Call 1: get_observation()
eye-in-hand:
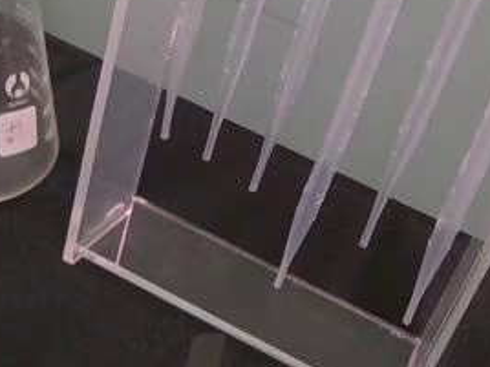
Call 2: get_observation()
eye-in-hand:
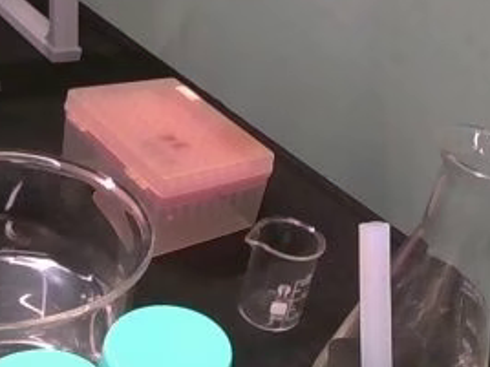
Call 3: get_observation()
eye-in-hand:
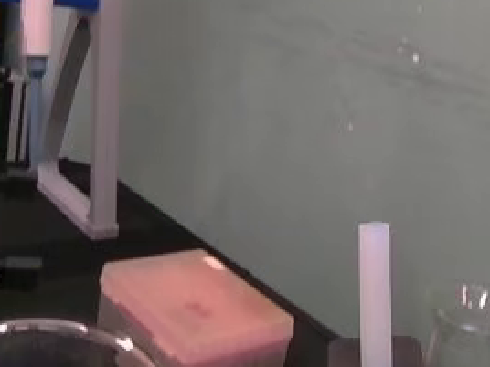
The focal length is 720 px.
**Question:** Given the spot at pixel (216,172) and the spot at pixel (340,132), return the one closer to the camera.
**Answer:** the spot at pixel (340,132)

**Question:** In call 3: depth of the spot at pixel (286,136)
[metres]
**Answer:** approx. 1.034 m

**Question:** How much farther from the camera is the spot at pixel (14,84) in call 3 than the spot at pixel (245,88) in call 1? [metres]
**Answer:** 0.891 m

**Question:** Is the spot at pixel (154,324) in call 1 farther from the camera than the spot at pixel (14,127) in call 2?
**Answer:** no

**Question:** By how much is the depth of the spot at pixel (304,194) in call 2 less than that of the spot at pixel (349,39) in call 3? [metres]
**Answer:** 0.390 m

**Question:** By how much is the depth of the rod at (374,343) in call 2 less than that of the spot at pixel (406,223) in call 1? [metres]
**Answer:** 0.245 m

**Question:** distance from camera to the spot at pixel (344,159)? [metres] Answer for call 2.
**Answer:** approx. 0.903 m

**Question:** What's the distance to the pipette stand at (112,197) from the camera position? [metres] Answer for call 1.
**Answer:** approx. 0.323 m

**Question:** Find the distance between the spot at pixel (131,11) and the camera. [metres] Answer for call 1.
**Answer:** approx. 0.256 m

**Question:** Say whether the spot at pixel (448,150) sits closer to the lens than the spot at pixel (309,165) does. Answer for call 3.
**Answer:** yes

